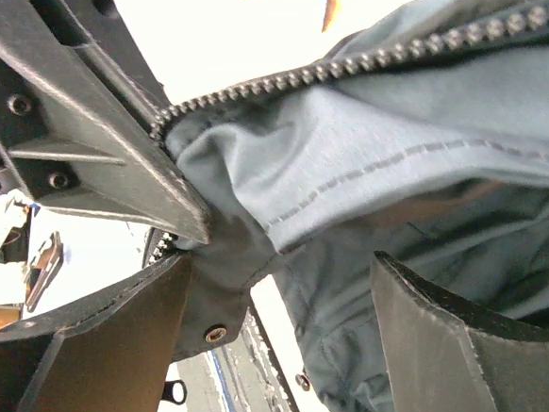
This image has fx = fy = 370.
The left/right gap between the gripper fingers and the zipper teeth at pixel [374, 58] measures 0.02 m to the right.
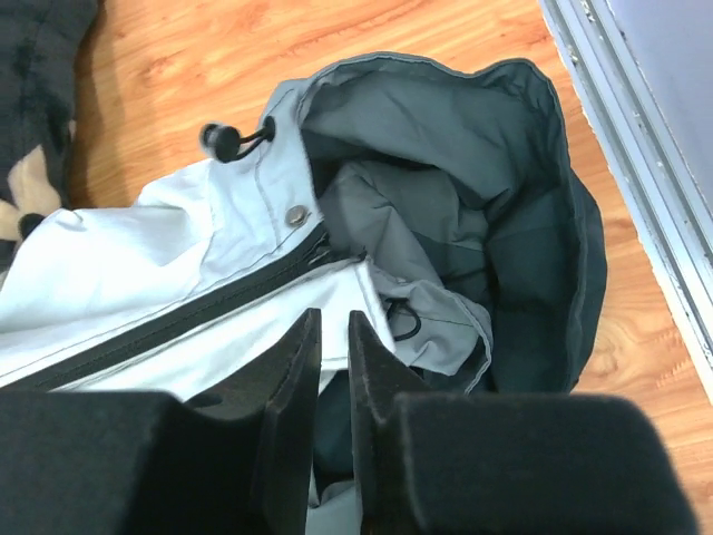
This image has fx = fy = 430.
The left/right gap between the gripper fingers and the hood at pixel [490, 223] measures 0.10 m to the right.
